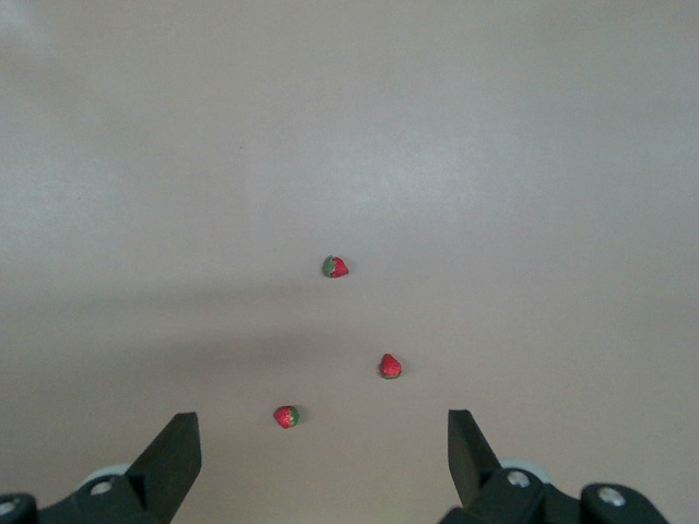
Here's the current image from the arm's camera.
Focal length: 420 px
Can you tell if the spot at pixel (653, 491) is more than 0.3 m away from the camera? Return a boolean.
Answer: true
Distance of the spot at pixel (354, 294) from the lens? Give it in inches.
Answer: 25.1 in
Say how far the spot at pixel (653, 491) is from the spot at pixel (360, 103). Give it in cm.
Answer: 77.8 cm
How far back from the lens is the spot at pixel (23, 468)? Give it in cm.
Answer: 64.6 cm
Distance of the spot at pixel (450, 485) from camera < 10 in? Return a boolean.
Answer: false
